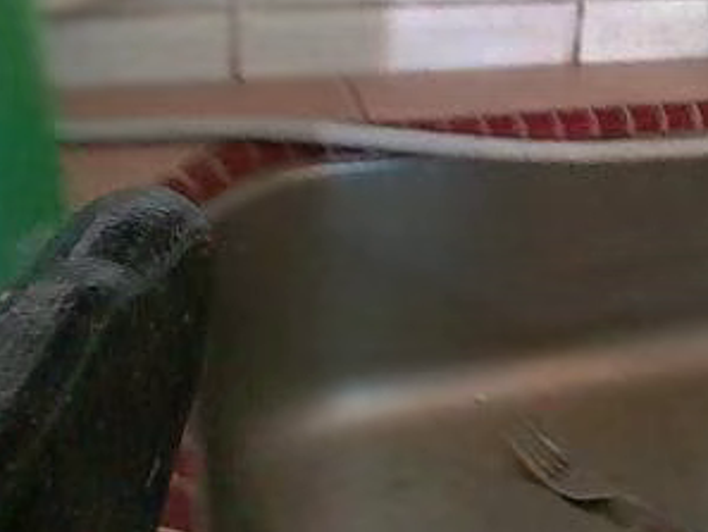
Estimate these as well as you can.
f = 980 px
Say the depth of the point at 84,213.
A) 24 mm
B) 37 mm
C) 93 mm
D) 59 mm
C

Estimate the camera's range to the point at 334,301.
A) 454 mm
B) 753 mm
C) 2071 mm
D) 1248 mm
A

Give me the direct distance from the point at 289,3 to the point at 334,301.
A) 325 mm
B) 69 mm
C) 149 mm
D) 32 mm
C

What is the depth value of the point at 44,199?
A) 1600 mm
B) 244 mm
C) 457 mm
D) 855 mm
B

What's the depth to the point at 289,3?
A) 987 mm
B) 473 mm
B

